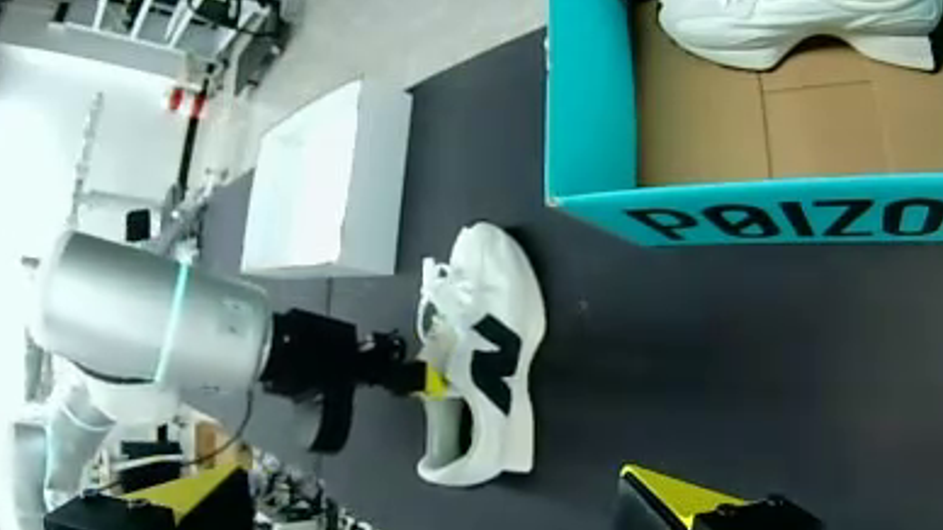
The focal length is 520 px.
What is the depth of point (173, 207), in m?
3.201
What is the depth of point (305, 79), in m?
2.941
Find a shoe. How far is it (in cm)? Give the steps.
Position in the image: (484, 305)
Edge pixels: (480, 224), (480, 482)
Apparent size = 482 - 224 = 258 px
Actual size ≈ 28.0 cm
Distance from the camera = focal length · actual size / apparent size = 520 · 28.0 / 258 = 56.4 cm
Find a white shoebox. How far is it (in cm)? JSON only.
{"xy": [326, 188], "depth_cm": 92.6}
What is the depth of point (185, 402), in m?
1.572
